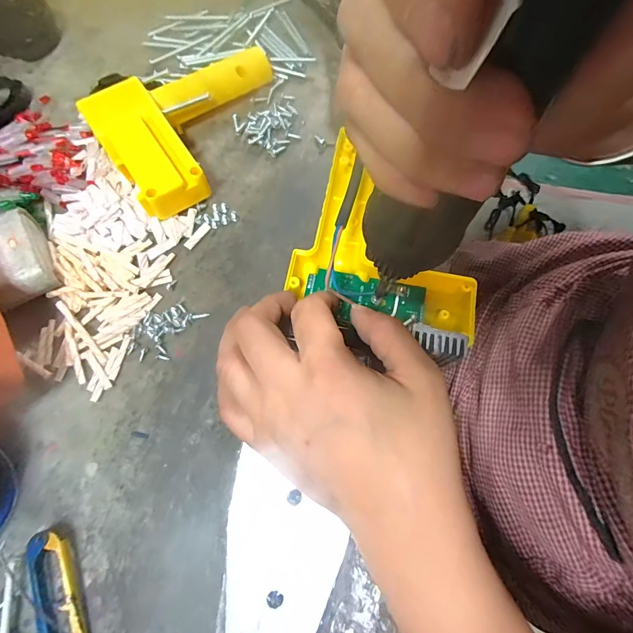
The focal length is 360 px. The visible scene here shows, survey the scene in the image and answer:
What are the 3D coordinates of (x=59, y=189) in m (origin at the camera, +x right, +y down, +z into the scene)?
(-0.196, -0.097, 0.276)

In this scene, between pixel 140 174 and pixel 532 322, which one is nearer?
pixel 140 174

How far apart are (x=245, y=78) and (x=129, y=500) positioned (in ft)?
1.050

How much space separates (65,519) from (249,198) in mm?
239

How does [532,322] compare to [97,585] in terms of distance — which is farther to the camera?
[532,322]

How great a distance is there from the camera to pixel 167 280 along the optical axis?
10.10 inches

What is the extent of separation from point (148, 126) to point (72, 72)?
144 mm

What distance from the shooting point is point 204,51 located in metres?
0.327

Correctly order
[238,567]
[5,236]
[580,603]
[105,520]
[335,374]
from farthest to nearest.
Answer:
1. [580,603]
2. [5,236]
3. [105,520]
4. [238,567]
5. [335,374]

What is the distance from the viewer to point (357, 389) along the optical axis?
0.147 metres

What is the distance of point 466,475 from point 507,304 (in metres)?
0.181

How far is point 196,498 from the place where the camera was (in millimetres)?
211

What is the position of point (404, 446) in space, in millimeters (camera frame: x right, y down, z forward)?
(36, 54, 149)

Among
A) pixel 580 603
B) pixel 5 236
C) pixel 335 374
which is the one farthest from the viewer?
pixel 580 603

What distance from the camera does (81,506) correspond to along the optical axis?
0.695 feet

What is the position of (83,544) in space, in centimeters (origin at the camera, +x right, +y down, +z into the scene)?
(-13.2, 12.9, 20.5)

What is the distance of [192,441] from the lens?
222mm

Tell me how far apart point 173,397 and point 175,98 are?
230 mm

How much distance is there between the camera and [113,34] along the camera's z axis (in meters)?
0.349

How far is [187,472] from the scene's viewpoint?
21.7 cm

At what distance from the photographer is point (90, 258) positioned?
0.842ft

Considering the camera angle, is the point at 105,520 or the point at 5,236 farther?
the point at 5,236

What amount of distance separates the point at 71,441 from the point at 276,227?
7.67 inches
